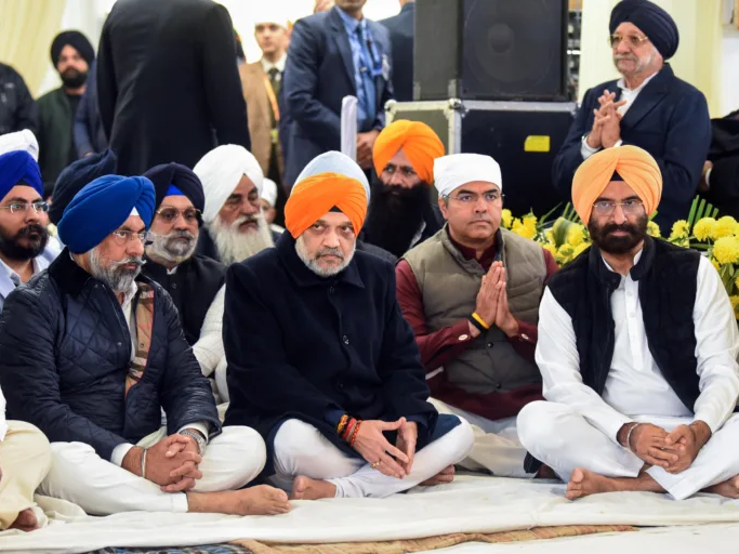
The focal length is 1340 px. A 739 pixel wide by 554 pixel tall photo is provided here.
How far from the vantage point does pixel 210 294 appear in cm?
516

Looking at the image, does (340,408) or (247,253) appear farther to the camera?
(247,253)

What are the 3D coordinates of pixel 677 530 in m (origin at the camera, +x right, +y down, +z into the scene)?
(0.91, 0.75, 3.95)

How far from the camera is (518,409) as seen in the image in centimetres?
499

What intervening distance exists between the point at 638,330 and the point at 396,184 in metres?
1.83

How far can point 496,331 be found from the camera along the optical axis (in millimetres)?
4990

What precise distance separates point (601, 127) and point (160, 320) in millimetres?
2356

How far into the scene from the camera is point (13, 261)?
4.73 m

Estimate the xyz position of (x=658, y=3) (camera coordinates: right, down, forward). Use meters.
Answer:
(1.55, -1.47, 7.20)

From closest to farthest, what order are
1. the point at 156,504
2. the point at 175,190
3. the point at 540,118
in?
1. the point at 156,504
2. the point at 175,190
3. the point at 540,118

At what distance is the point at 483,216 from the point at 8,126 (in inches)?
163

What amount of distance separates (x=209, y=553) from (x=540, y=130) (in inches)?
135

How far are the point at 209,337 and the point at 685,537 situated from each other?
199cm

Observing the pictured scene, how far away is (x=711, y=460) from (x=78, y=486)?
1.98 m

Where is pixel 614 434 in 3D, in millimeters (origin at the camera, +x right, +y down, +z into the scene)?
(792, 510, 4343)

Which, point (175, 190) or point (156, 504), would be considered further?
point (175, 190)

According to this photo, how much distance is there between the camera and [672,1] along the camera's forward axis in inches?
282

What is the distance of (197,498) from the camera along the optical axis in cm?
406

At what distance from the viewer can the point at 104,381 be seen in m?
4.20

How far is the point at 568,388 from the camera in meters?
4.50

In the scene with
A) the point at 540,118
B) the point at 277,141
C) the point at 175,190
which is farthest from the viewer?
the point at 277,141

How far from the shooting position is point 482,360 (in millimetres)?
4975
